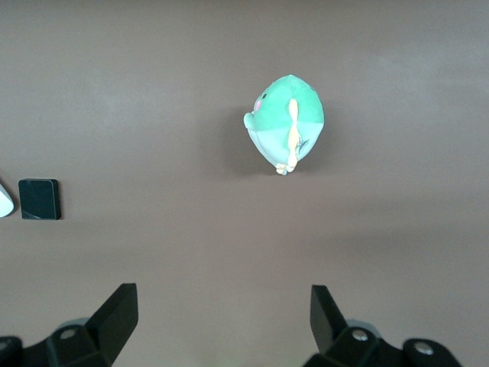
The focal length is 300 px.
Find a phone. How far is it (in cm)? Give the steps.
Location: (39, 199)
Opposite edges: (40, 179), (40, 219)
Apparent span = 219 - 179 = 40 px
Actual span ≈ 8.4 cm
Depth = focal length × actual span / apparent span = 300 × 8.4 / 40 = 63.0 cm
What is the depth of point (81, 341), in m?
0.104
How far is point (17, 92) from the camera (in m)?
0.579
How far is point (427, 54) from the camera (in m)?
0.553
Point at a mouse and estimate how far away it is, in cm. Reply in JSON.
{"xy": [5, 201], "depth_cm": 60.0}
